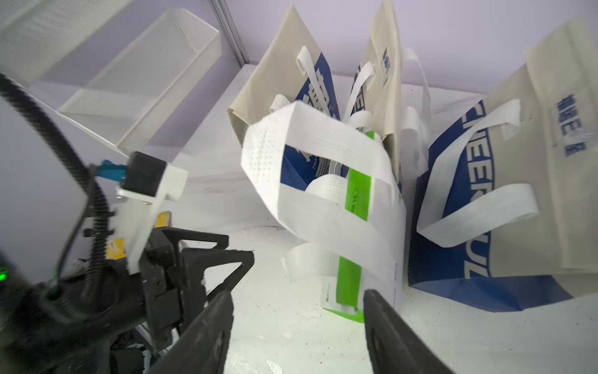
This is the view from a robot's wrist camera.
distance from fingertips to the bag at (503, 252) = 18.0 cm.
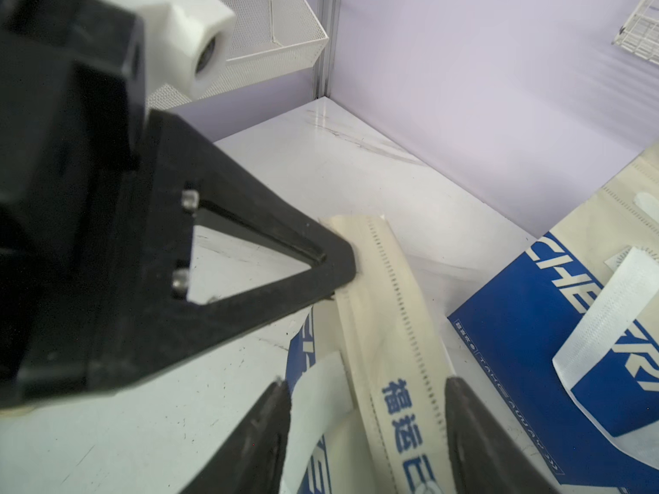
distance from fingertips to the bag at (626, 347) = 25.3 cm.
